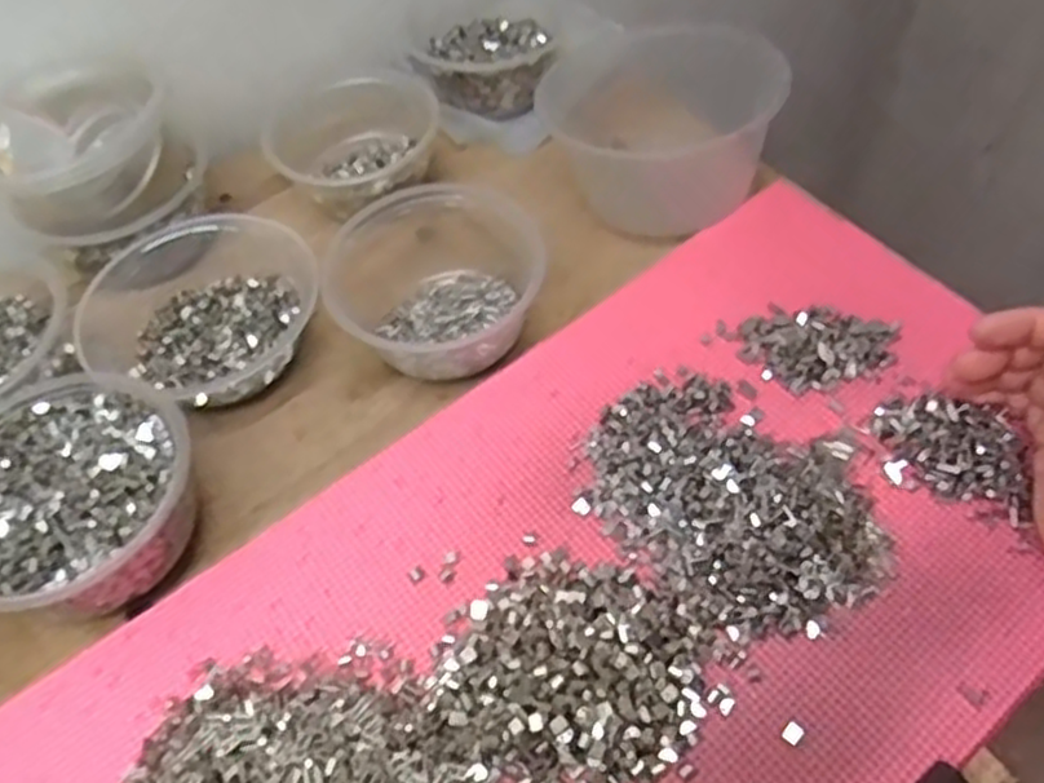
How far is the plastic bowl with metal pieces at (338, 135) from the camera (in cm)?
56.8
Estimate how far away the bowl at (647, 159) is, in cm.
55.4
